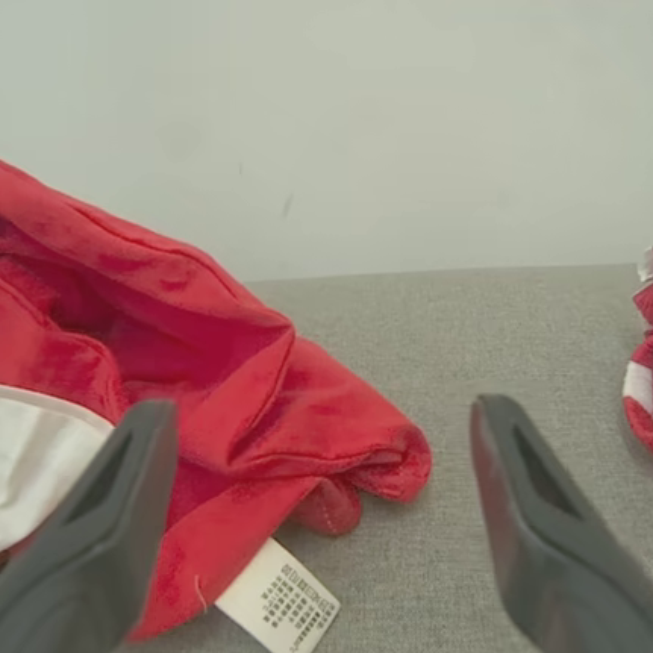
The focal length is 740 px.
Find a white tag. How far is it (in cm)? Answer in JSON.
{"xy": [278, 599], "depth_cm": 22.8}
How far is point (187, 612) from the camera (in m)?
0.216
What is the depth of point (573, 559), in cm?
8.0
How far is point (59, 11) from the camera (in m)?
0.586
